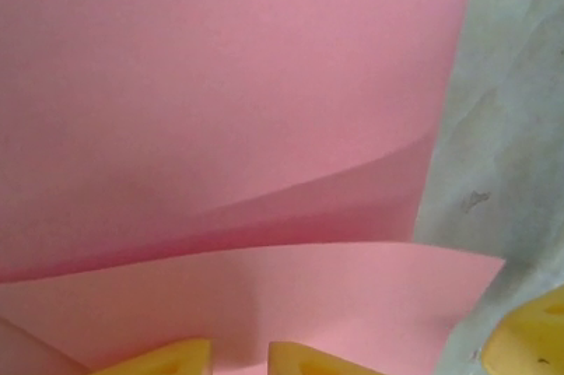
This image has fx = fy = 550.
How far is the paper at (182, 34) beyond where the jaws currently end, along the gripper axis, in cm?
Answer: 0.7 cm
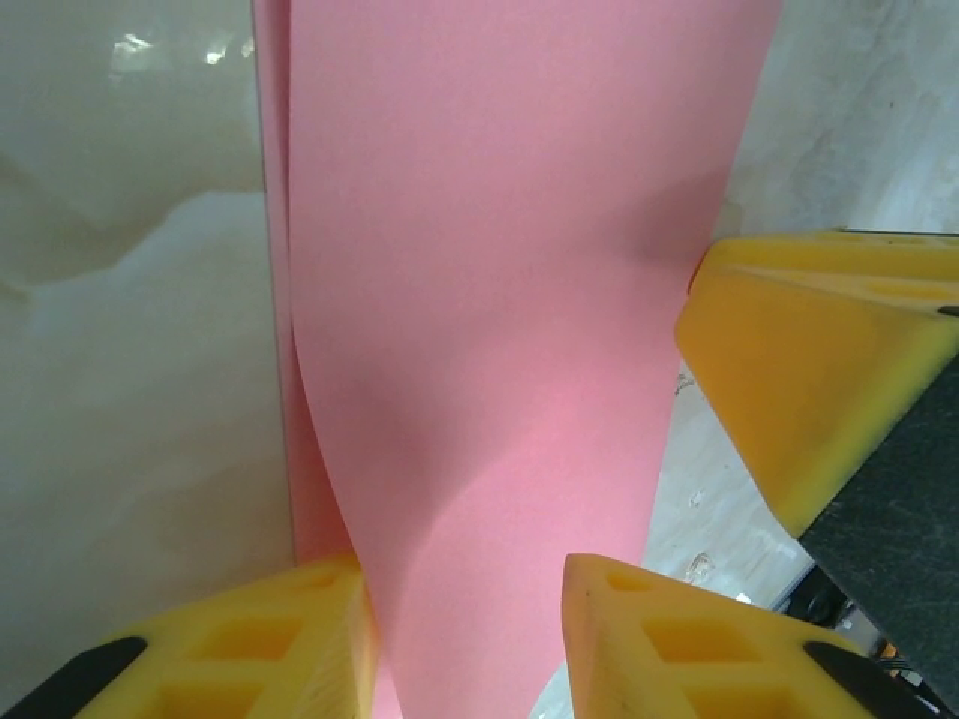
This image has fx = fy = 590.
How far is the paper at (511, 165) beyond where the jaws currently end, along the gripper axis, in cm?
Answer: 2.1 cm
